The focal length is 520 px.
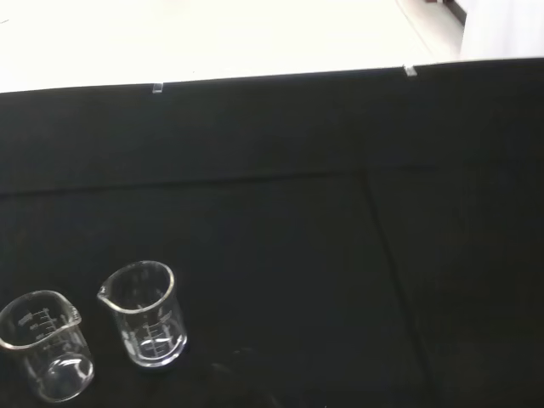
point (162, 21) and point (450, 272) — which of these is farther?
point (162, 21)

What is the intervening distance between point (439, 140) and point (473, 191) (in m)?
0.133

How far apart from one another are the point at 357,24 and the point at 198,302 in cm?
213.4

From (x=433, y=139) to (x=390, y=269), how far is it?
11.80 inches

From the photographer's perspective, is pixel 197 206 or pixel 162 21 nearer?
pixel 197 206

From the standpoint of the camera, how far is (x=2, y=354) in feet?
1.874

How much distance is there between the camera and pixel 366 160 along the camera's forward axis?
81.2 cm

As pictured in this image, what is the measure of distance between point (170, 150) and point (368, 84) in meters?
0.403

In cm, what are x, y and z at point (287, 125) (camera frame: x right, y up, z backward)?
(2.3, 13.9, -89.8)

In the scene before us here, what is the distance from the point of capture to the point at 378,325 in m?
0.579

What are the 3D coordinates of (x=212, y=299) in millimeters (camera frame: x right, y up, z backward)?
(-73, -112, -616)

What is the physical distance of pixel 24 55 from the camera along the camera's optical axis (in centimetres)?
221.3

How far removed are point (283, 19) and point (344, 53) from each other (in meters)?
0.441

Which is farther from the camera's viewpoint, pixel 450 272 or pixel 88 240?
pixel 88 240

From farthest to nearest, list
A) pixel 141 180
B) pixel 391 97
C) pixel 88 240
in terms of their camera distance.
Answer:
pixel 391 97 → pixel 141 180 → pixel 88 240

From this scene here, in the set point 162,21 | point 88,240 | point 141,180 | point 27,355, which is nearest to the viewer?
point 27,355

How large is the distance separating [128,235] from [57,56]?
5.865 ft

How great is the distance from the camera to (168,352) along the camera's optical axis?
1.789ft

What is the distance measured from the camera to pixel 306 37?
234.2cm

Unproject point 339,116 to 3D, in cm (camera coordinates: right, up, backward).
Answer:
(11.5, 15.7, -91.5)

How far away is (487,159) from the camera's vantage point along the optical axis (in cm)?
80.3

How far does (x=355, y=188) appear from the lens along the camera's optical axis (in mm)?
761

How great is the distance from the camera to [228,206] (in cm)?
74.3
